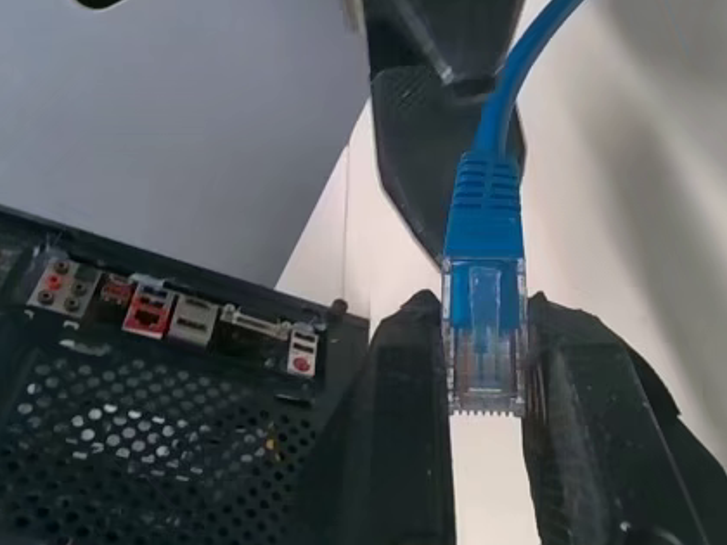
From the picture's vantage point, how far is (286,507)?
0.302 m

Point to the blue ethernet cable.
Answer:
(485, 298)

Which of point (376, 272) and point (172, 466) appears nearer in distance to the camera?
point (172, 466)

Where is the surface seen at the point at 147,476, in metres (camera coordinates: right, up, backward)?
(-0.087, -0.083, -0.287)

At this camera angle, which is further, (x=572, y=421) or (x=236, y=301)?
(x=236, y=301)

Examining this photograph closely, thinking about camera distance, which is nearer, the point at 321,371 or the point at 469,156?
the point at 469,156

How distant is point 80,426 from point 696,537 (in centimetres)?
27.8

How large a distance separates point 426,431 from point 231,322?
0.308 metres

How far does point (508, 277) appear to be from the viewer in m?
0.092

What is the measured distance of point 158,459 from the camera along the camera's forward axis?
0.965 ft

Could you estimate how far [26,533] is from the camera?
10.00 inches

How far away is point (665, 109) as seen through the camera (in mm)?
196

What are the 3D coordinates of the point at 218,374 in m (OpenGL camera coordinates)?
(-0.069, -0.050, -0.338)

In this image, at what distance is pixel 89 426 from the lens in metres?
0.293

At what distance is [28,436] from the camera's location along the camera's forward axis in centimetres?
28.0

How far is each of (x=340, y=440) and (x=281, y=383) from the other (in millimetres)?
286

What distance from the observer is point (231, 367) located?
1.131 feet

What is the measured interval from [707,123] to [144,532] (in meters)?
0.243
